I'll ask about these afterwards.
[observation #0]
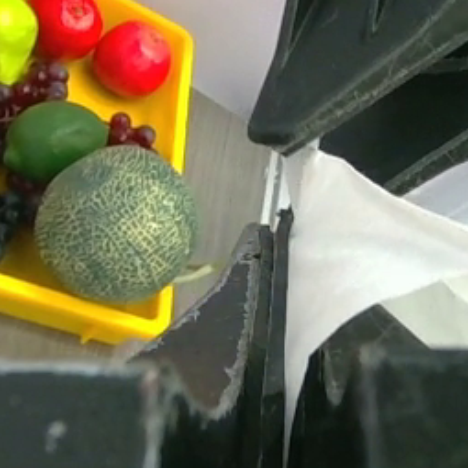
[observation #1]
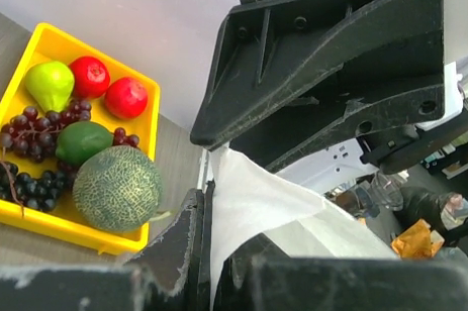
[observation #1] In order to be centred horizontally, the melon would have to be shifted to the right.
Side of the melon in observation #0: left.
